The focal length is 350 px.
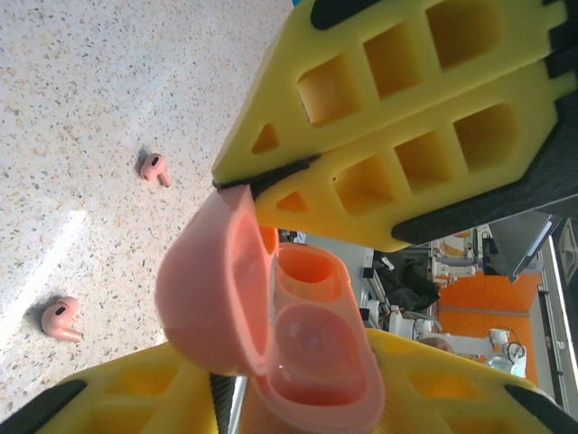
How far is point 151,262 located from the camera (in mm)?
284

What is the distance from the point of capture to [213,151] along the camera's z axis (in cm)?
36.1

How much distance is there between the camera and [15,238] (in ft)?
0.647

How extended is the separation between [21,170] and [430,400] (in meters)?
0.235

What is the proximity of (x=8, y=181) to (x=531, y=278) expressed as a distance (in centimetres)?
418.5

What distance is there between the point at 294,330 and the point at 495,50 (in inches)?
2.34

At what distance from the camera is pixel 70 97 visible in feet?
0.745

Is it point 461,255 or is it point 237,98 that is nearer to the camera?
point 237,98

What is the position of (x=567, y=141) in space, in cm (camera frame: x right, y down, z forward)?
(4.8, -1.3, 6.0)

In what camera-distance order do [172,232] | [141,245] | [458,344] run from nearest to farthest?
[141,245] < [172,232] < [458,344]

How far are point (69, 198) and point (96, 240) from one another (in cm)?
3.4

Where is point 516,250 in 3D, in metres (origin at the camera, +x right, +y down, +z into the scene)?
(0.508, 0.075, 0.779)

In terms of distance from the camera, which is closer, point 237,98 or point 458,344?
point 237,98

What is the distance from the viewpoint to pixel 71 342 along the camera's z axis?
0.224 m

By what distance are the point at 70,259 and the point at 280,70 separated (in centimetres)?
22.1

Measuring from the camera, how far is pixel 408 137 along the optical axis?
0.208ft

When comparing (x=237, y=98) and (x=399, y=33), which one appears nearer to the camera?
(x=399, y=33)

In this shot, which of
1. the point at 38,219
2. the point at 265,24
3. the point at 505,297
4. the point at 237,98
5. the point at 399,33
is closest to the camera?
the point at 399,33

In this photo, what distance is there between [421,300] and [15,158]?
5.769ft

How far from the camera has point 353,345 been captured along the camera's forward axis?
6.6 cm

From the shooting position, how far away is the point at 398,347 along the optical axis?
0.075 m

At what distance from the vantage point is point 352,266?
2.662 ft

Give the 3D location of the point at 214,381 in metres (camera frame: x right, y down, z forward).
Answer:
(-0.014, 0.032, 0.067)
